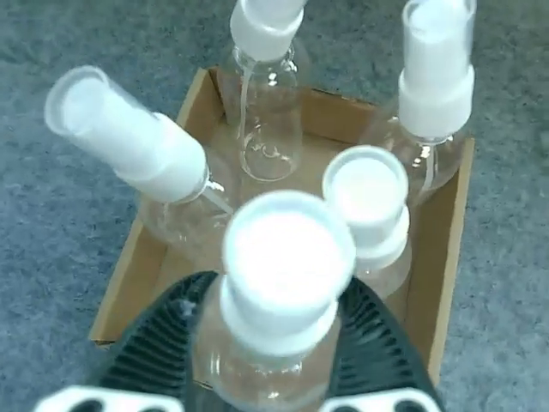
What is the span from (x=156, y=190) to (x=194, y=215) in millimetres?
27

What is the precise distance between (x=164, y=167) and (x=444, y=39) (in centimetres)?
8.3

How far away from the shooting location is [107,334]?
0.568ft

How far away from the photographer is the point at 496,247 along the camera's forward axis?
22.9 cm

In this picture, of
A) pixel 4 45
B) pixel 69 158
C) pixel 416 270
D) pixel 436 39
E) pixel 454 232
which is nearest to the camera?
pixel 436 39

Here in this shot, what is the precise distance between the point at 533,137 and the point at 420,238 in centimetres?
11.4

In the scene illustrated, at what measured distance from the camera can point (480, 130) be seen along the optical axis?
0.832ft

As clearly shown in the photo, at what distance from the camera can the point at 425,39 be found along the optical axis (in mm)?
103

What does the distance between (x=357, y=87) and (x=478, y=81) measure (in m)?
0.084

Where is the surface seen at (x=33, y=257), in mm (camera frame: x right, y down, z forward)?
(-141, 29, 218)

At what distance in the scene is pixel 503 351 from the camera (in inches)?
8.31

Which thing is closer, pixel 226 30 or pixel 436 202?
pixel 436 202

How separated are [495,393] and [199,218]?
0.183 metres

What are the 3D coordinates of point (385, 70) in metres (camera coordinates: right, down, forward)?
(0.070, -0.093, 0.266)

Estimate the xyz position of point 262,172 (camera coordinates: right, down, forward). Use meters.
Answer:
(-0.013, -0.020, 0.229)

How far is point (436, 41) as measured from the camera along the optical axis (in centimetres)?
10.3

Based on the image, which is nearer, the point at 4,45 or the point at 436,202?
the point at 436,202

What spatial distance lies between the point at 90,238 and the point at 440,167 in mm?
189

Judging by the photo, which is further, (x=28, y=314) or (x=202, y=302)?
(x=28, y=314)

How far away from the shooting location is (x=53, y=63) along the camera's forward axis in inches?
10.19

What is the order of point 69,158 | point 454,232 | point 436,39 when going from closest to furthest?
point 436,39 < point 454,232 < point 69,158

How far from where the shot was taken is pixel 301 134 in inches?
8.85

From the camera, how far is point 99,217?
8.93 inches
